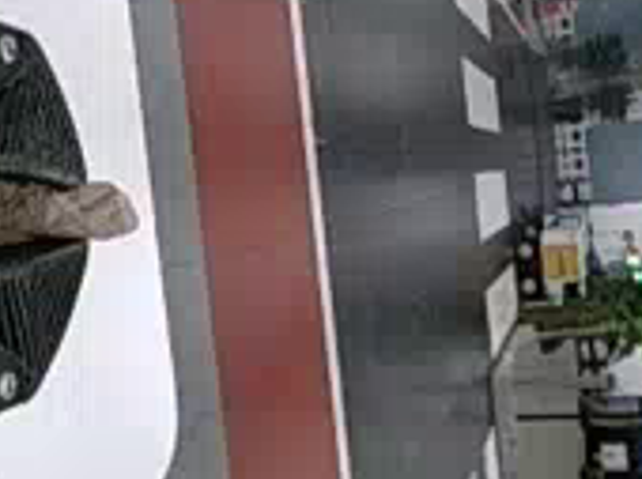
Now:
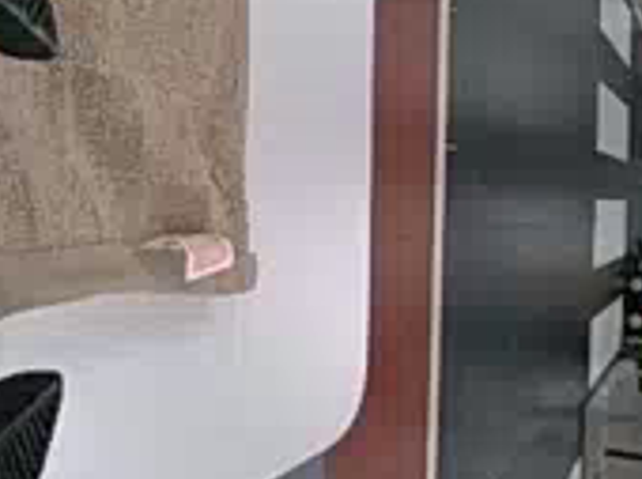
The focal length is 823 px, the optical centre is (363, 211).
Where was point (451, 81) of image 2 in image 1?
[312, 73]
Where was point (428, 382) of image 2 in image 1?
[329, 380]
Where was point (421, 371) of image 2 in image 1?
[320, 370]
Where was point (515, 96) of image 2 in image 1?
[380, 81]
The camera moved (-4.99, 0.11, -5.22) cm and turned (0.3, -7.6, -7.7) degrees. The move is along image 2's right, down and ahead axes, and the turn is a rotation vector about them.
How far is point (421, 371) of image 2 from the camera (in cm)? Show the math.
Match in image 1: (320, 370)
Lens distortion: small
With the camera's turn undone = (320, 370) rotated by (-0.3, 7.6, 7.7) degrees = (408, 375)
Shift in x = 408 - 421 = -13 px
Pixels from centre = 408 - 363 = 45 px
Depth = (focal length * move right - pixels from centre * move ahead) / shift = (823 * (-4.99) - 45 * (-5.22)) / (-13) = (-4106.77 - (-234.9)) / (-13) = -3871.87 / (-13) = 297.8 cm
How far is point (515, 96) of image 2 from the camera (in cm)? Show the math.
Match in image 1: (380, 81)
Lens distortion: small
With the camera's turn undone = (380, 81) rotated by (-0.3, 7.6, 7.7) degrees = (507, 95)
Shift in x = 507 - 515 = -8 px, too small to triangulate
Estimated depth ~ 412.7 cm
